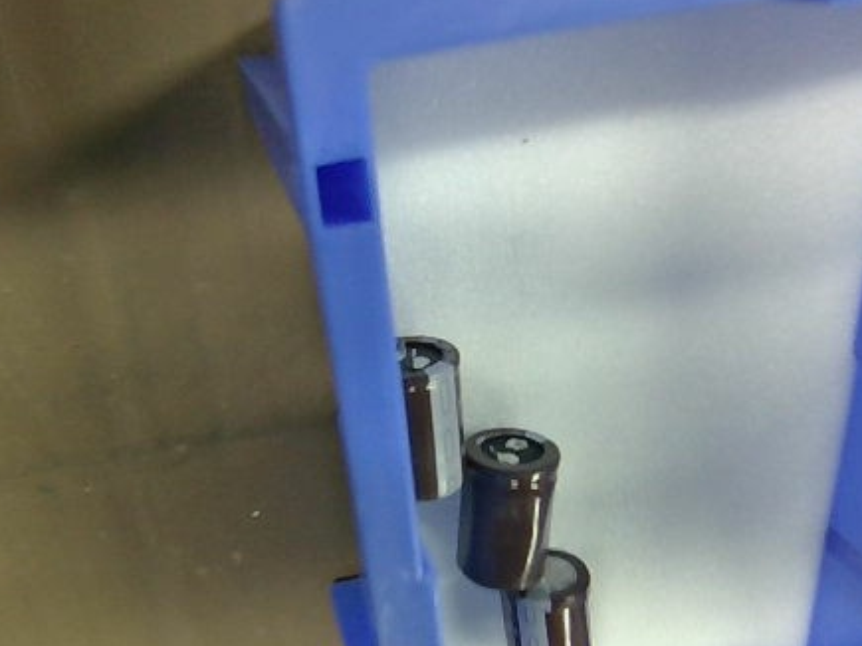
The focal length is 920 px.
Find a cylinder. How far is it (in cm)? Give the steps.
Pixel: (429, 361)
Opposite edges: (428, 338), (434, 499)
Apparent size = sqrt((434 - 428)^2 + (499 - 338)^2) = 161 px
Actual size ≈ 5.0 cm
Depth = focal length * actual size / apparent size = 920 * 5.0 / 161 = 28.6 cm
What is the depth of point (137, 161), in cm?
26.8
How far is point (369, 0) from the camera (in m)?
0.132
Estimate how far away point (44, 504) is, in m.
0.316
